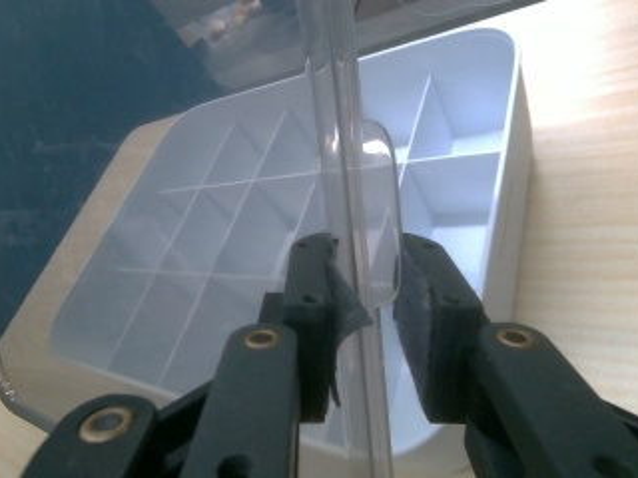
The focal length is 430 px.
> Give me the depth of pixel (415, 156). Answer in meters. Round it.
roughly 0.26 m
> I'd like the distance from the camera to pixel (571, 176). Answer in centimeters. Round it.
roughly 26 cm
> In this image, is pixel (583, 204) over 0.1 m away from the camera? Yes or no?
yes
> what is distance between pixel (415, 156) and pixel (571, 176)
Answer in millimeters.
roughly 94 mm
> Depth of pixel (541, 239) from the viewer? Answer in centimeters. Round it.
roughly 25 cm
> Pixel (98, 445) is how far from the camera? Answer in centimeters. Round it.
roughly 5 cm
